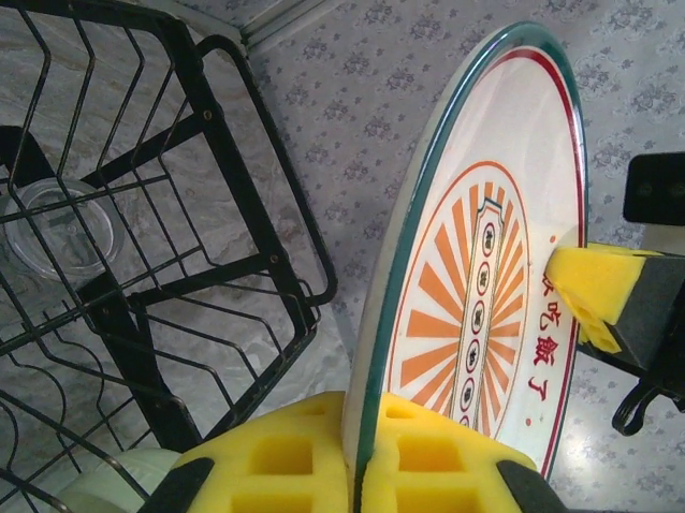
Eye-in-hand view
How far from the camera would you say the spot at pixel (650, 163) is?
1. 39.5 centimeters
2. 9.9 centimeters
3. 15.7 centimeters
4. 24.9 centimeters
4
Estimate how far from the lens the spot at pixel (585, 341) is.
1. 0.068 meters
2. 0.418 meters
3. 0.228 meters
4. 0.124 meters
3
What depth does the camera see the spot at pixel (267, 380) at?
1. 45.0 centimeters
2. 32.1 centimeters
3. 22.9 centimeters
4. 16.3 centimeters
3
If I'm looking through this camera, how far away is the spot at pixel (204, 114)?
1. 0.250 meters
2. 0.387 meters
1
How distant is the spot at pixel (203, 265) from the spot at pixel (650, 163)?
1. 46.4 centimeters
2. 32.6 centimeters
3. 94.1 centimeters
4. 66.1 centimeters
1
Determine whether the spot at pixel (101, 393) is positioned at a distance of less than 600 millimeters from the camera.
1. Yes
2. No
1
